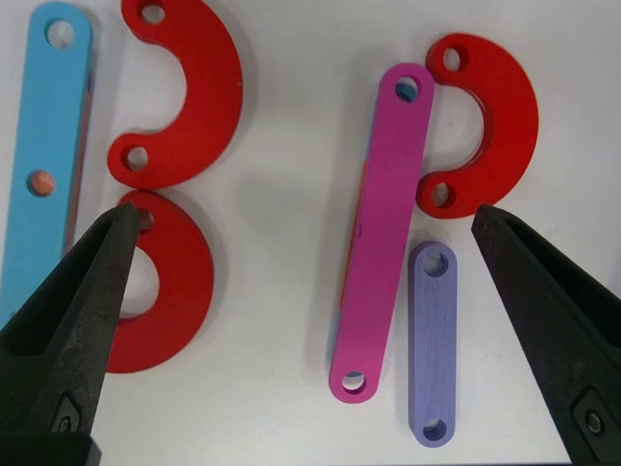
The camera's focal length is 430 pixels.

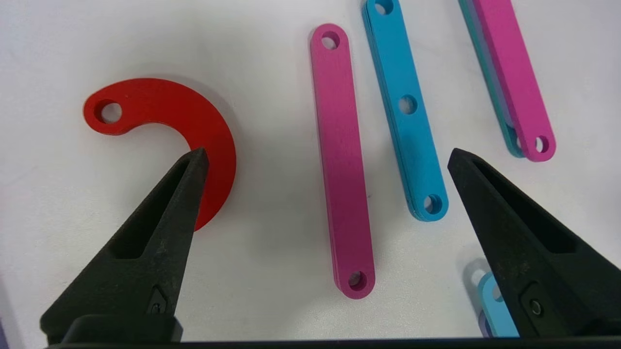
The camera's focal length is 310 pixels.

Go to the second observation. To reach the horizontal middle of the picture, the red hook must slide right.
